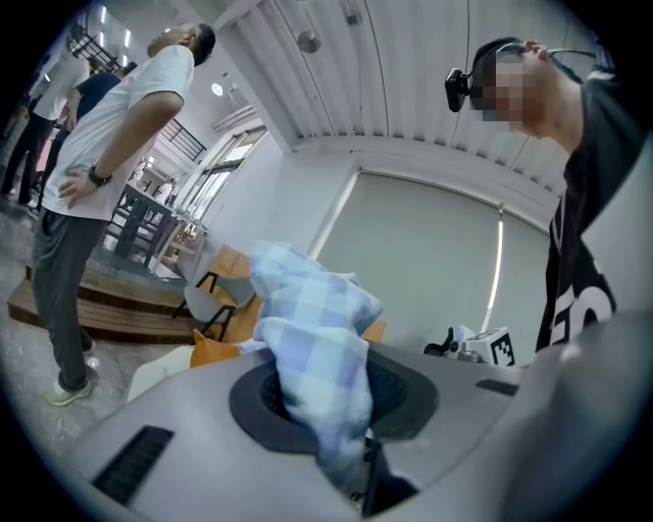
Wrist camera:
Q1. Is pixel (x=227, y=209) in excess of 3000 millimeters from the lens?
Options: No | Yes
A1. No

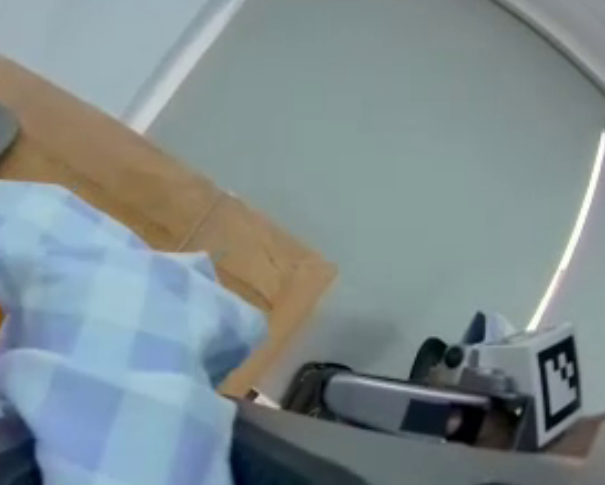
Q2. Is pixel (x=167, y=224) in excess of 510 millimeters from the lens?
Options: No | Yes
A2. Yes

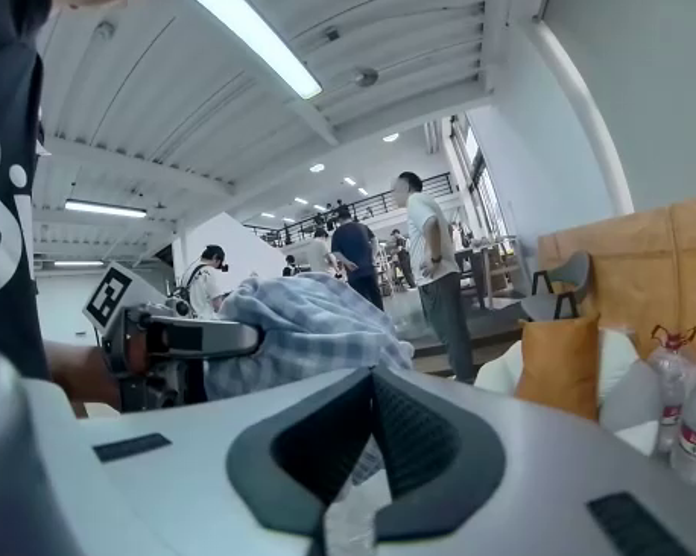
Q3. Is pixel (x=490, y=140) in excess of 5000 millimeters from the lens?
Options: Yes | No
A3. No

